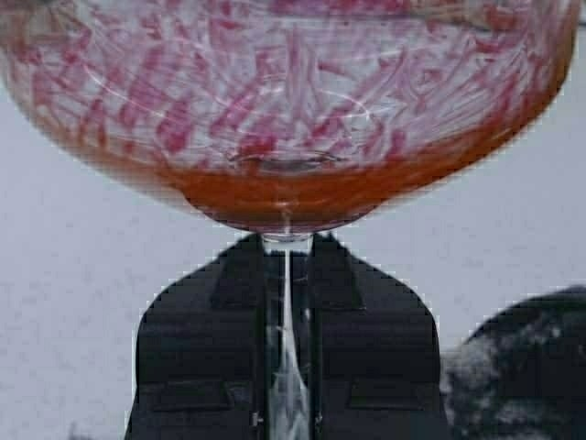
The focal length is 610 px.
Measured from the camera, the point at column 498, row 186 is 35.8 cm away.
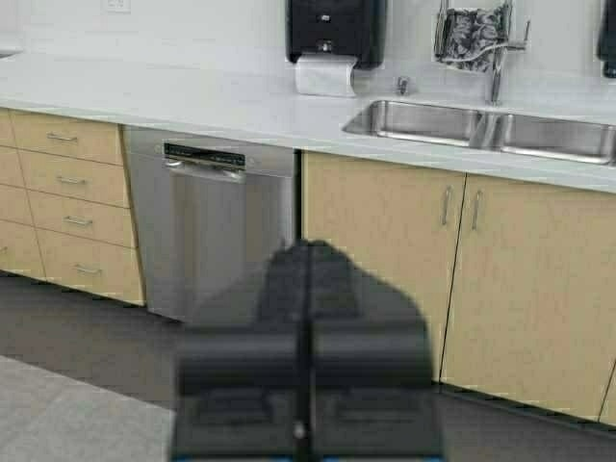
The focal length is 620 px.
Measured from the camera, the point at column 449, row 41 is 166.7 cm away.
